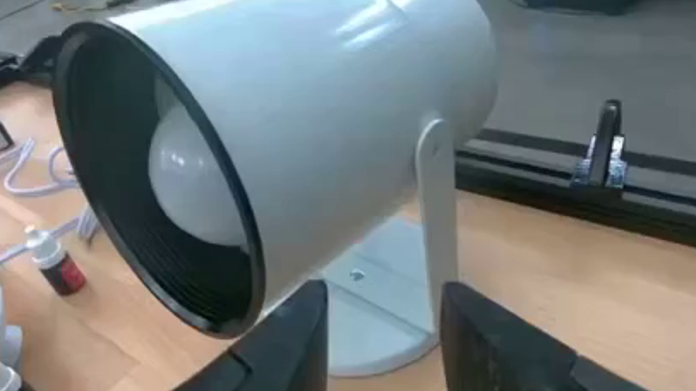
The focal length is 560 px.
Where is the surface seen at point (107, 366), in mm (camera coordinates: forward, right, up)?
(289, -128, -91)

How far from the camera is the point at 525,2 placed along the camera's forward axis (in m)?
2.890

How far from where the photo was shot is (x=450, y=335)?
100 millimetres

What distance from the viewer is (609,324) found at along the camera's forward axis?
25.2cm

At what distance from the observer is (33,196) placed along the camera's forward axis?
0.450 metres

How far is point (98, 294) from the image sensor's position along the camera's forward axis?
337 millimetres

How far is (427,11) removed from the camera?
0.692ft

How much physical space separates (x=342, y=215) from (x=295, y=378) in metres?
0.110

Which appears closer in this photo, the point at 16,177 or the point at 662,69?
the point at 16,177

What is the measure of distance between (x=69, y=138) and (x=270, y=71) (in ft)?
0.310

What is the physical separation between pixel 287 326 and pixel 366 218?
0.108 metres

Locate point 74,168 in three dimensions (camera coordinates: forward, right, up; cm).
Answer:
(21.1, -10.4, 1.0)

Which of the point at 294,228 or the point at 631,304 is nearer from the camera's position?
the point at 294,228

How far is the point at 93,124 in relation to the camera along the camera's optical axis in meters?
0.205

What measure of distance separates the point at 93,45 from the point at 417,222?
0.652 ft

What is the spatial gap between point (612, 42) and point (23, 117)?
237.5cm

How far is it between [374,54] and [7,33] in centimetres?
472.4

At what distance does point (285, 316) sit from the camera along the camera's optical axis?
3.36 inches

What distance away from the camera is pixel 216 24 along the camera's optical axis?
15.7 cm

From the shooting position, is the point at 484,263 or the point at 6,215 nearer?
the point at 484,263

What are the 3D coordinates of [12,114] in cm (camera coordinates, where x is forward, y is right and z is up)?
(60.9, -36.9, 9.0)

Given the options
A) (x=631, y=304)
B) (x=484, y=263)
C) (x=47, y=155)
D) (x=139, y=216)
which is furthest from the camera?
(x=47, y=155)

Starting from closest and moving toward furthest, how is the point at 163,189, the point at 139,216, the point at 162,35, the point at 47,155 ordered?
1. the point at 162,35
2. the point at 163,189
3. the point at 139,216
4. the point at 47,155
